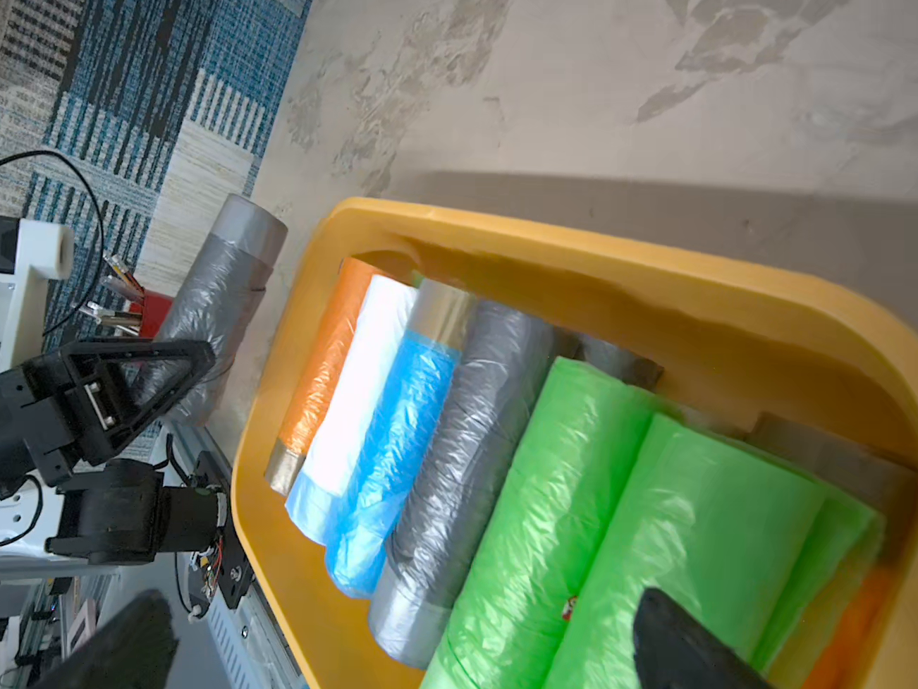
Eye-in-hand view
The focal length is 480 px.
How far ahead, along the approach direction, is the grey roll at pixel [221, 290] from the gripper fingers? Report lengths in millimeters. 232 mm
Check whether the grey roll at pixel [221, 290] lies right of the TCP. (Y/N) N
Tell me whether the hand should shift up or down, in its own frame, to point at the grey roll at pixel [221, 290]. down
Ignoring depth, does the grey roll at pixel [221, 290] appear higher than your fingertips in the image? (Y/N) Y
